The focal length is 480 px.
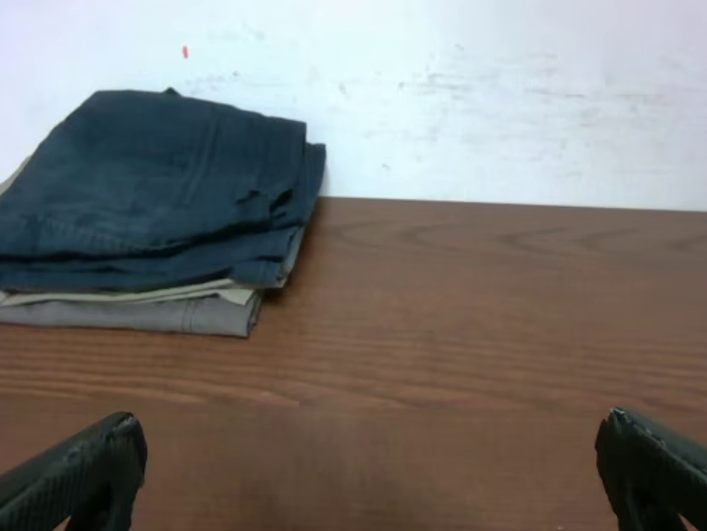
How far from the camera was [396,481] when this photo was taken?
0.892ft

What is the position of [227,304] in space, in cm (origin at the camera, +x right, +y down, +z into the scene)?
(-9.6, 3.0, 37.0)

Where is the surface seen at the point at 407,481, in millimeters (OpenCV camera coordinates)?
(31, 124, 272)

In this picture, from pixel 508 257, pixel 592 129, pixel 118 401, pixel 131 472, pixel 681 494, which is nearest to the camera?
pixel 681 494

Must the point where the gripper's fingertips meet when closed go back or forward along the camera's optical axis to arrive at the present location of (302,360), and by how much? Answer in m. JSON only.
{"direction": "forward", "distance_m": 0.260}

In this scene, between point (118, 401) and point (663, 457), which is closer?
point (663, 457)

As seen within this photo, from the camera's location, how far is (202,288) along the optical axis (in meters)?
0.369

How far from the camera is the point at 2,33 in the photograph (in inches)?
20.59

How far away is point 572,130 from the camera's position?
54.9 cm

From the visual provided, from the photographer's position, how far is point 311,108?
549 millimetres

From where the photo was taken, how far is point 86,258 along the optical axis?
14.39 inches

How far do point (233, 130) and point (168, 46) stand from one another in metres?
0.122

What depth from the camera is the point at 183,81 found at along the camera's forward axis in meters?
0.540

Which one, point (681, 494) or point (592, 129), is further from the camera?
point (592, 129)

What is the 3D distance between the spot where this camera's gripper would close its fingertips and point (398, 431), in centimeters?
22.1

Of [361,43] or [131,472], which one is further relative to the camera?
[361,43]

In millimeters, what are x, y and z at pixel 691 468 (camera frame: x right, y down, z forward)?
(50, 30, 68)

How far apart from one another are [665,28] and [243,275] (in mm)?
501

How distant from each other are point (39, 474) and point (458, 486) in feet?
0.809

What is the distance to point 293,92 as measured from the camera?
0.540 meters

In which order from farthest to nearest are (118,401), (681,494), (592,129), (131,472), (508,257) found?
(592,129) > (508,257) > (118,401) > (131,472) > (681,494)

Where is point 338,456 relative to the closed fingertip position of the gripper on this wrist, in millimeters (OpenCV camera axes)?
(-12, 80, 190)

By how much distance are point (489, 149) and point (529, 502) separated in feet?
1.350

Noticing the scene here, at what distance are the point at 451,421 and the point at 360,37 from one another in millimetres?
399

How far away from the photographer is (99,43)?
0.524 meters

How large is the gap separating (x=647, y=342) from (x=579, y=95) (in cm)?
29.5

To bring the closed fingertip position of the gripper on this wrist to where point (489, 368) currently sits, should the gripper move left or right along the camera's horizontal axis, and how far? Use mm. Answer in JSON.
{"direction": "right", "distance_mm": 99}
